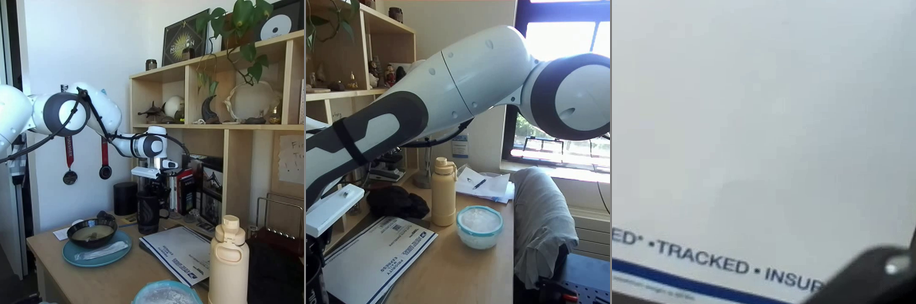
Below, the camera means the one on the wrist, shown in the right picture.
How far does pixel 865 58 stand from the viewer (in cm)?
25.7

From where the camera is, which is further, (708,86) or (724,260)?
(724,260)

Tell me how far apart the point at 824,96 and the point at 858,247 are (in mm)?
65

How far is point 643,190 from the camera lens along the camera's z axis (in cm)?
29.9

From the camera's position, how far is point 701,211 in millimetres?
296

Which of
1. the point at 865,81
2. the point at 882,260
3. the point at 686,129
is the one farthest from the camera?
the point at 686,129

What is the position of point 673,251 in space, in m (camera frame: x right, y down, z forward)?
(-0.035, 0.041, 0.305)

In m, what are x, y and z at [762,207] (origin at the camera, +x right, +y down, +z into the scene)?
(0.000, 0.022, 0.289)

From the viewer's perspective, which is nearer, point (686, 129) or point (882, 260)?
point (882, 260)

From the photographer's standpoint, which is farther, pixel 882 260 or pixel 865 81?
pixel 865 81

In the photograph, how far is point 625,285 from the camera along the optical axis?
31.8cm

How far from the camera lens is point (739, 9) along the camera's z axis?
0.860 feet

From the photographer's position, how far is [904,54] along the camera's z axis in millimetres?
253

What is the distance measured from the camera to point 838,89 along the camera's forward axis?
0.264 m

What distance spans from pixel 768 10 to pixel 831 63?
2.9cm

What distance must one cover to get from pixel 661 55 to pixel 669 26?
0.039 ft

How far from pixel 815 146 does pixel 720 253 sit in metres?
0.063

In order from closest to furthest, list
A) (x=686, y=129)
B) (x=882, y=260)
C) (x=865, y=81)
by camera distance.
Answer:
1. (x=882, y=260)
2. (x=865, y=81)
3. (x=686, y=129)

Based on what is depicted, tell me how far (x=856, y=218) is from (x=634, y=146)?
9.0 centimetres

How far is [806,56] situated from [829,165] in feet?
0.145

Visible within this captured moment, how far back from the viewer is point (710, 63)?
0.273 m

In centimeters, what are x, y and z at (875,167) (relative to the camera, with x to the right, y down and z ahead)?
(4.3, 0.6, 27.2)

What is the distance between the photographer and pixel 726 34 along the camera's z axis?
26.7cm
